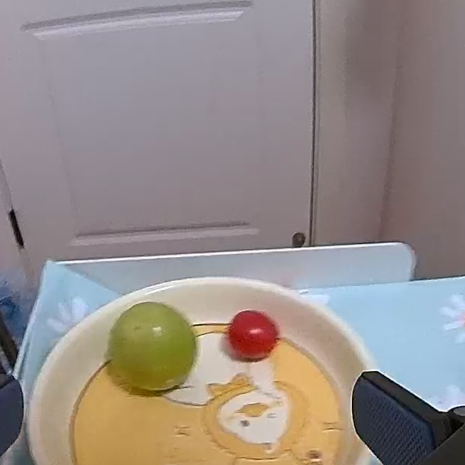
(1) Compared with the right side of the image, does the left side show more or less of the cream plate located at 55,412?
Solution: more
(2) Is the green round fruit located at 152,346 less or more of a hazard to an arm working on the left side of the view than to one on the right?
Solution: more
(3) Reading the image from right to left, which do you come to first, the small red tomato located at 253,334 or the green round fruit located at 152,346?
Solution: the small red tomato
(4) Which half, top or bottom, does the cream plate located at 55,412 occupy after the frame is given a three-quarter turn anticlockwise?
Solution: top
